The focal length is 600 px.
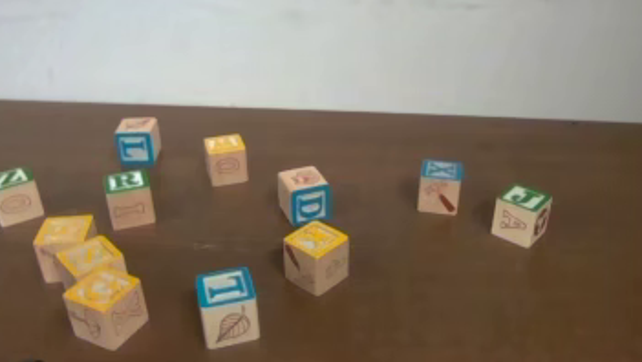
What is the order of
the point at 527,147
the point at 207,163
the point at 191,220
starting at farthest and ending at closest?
the point at 527,147 → the point at 207,163 → the point at 191,220

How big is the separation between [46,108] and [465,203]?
45.4 cm

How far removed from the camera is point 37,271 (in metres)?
0.402

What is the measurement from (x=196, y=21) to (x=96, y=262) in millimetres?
318

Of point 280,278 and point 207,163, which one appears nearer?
point 280,278

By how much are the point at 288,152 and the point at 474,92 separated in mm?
207

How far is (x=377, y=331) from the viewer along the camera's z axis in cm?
34.5

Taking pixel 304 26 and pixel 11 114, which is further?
pixel 11 114

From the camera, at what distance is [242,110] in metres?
0.637

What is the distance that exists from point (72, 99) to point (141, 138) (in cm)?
19.1

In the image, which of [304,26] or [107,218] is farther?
[304,26]

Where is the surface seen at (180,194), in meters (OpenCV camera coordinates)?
(-0.113, 0.011, 0.485)

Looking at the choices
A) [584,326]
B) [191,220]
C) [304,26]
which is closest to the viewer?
[584,326]

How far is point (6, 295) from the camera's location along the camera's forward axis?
38.0cm

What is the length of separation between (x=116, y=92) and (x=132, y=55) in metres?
0.049

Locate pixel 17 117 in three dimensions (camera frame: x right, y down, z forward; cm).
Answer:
(-31.1, -6.5, 62.1)

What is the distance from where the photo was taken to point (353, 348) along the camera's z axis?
13.19 inches

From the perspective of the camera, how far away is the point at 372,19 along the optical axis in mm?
578

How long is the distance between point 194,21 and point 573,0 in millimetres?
368

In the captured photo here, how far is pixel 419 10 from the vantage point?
569mm

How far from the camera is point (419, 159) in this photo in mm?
532

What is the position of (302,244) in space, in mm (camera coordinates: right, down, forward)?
(-11, 39, 368)

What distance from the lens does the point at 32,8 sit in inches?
24.05
